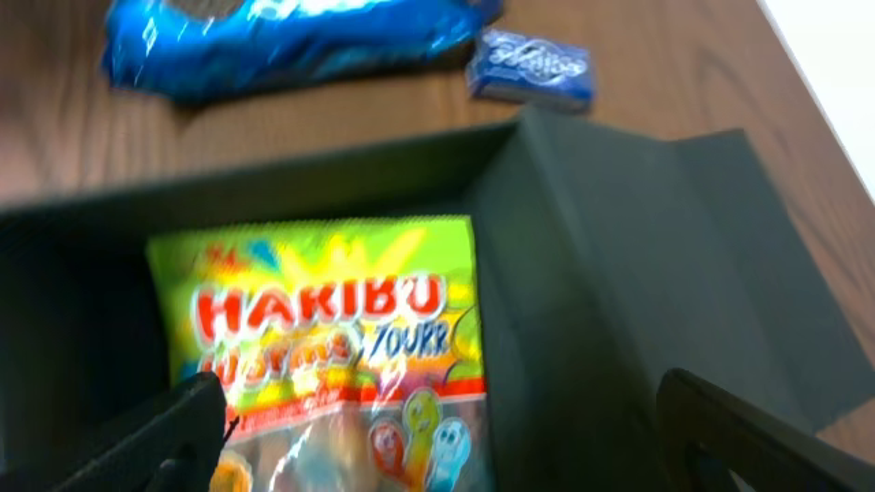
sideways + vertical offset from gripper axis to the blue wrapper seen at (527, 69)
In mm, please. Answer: 55 millimeters to the right; 57 millimeters up
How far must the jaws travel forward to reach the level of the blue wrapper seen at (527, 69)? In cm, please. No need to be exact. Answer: about 21 centimeters
